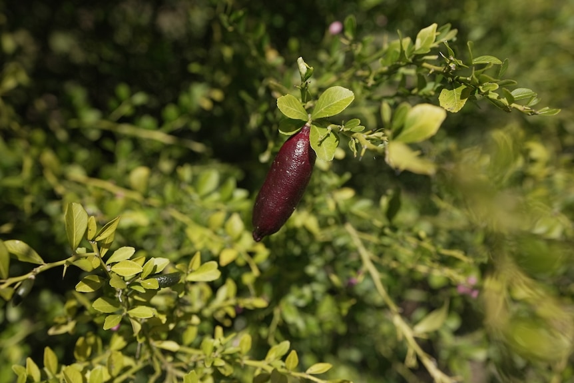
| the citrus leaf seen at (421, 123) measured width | 2.1 cm |
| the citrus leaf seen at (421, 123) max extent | 3.3 cm |
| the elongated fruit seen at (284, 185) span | 6.4 cm |
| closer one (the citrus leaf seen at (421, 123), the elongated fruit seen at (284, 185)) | The elongated fruit |
